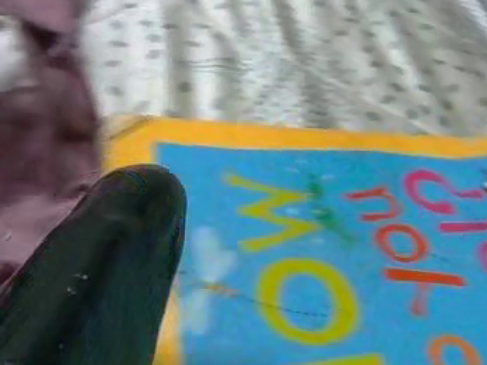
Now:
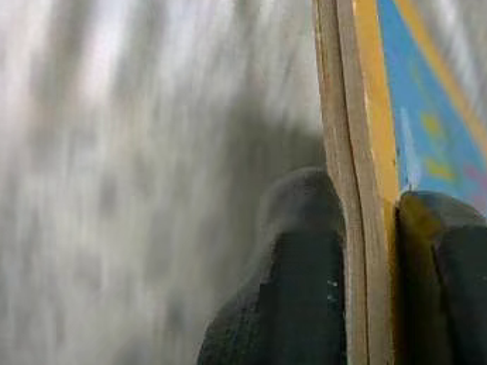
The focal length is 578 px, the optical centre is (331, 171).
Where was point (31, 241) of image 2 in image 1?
hidden
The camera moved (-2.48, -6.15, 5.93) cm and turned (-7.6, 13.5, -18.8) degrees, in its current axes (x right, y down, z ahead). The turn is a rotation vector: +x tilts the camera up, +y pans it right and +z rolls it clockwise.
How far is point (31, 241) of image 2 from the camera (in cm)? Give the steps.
In image 1: hidden, so can't triangulate
Depth by eye ≈ 13.0 cm
